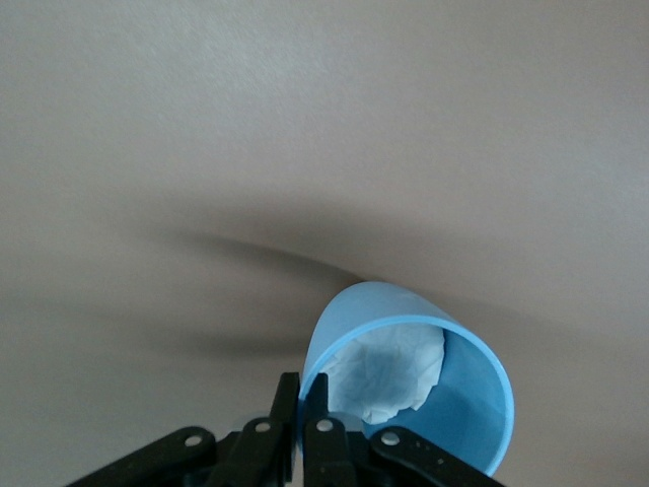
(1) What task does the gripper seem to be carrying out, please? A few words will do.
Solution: Gripping a blue cup
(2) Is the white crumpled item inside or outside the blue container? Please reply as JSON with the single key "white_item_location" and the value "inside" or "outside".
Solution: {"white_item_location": "inside"}
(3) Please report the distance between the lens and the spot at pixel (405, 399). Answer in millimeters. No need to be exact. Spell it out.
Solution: one hundred ninety-nine millimetres
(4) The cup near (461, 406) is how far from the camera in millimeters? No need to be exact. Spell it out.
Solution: one hundred eighty-one millimetres
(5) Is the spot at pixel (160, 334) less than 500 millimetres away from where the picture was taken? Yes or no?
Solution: yes
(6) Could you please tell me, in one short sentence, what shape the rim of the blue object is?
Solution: The rim of the blue object is round.
